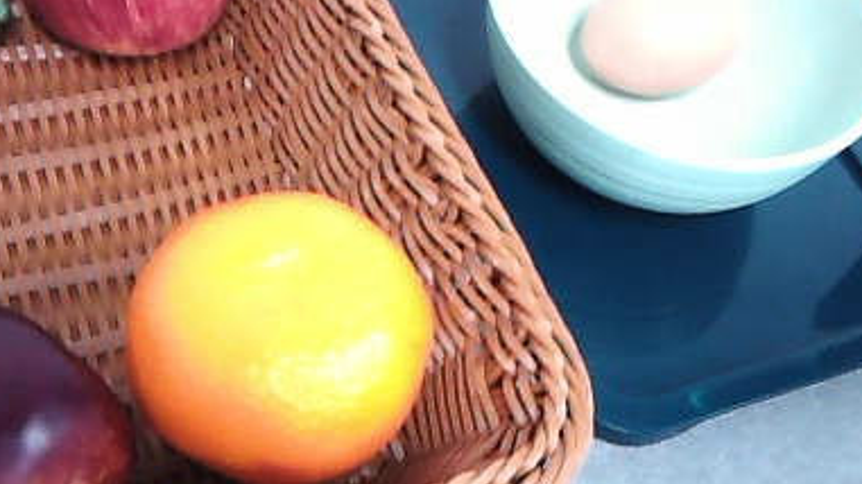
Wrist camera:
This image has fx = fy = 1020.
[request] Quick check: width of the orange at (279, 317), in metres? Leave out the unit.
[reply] 0.074
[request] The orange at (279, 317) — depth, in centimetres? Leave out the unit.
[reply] 23.8
